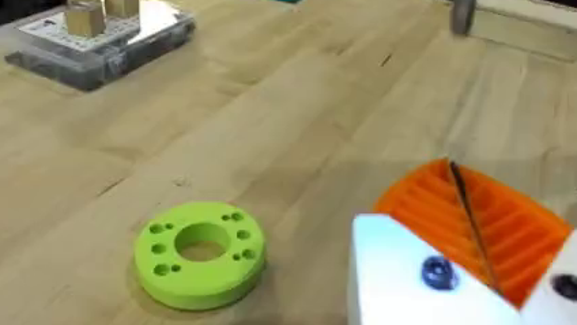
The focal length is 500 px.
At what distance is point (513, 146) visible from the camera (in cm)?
52.8

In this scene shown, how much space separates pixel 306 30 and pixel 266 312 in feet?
1.634

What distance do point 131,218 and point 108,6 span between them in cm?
33.3

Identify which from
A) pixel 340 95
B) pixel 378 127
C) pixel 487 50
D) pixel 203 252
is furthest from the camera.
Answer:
pixel 487 50

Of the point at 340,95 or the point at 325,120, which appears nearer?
the point at 325,120

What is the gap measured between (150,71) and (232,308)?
0.348 meters

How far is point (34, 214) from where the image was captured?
39.9 cm

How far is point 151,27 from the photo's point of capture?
24.36 inches

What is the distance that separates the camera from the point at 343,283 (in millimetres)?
362

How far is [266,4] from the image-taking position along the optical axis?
80.2 centimetres

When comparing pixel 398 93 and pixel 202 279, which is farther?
pixel 398 93

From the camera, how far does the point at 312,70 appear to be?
63.5 cm

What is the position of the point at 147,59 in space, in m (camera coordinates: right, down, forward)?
(-0.168, -0.124, 0.610)

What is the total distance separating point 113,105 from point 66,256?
20.6 cm

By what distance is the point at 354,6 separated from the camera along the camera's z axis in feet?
2.758

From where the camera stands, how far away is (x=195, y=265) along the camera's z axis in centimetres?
34.1

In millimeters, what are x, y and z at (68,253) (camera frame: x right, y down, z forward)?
(-155, 65, 369)

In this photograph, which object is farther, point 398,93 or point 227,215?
point 398,93

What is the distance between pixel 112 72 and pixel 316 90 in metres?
0.229

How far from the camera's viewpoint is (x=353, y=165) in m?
0.478

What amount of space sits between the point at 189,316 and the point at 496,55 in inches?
23.96

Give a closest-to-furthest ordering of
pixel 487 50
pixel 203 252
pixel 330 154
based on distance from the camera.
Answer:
1. pixel 203 252
2. pixel 330 154
3. pixel 487 50

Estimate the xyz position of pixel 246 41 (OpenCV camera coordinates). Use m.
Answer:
(-0.056, -0.166, 0.685)
